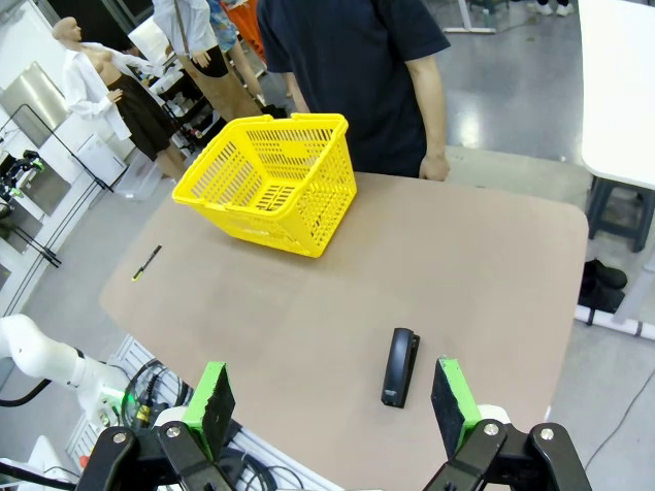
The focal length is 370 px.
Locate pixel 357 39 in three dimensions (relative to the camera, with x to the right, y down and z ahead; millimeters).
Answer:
(65, -451, 735)

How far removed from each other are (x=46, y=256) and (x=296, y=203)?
412.9 centimetres

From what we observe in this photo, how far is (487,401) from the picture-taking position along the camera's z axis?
1.563 ft

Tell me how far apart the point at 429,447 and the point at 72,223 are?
4.58 m

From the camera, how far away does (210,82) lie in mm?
2049

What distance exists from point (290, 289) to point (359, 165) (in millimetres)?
436

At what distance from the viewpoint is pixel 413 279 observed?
646 mm

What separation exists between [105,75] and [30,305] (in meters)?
2.96

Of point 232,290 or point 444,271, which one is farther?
point 232,290

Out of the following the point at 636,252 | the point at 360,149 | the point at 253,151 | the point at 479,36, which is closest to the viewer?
the point at 253,151

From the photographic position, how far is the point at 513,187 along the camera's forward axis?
1786 mm

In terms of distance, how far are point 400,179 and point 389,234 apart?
0.14m

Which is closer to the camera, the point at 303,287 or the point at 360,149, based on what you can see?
the point at 303,287

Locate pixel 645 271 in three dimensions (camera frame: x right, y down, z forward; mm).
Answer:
(941, 69, 821)

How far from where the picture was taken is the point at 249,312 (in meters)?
0.75

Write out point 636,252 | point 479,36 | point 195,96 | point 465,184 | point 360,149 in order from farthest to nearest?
point 195,96 > point 479,36 > point 465,184 > point 636,252 > point 360,149

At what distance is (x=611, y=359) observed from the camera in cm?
107.8

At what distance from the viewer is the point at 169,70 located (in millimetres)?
2793

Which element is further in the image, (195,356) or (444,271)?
(195,356)

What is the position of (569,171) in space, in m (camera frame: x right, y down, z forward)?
(1.296, -0.404, 1.691)

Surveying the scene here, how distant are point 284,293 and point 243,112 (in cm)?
184.2

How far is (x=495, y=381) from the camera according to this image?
0.49 m

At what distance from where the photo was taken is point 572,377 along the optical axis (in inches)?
44.06
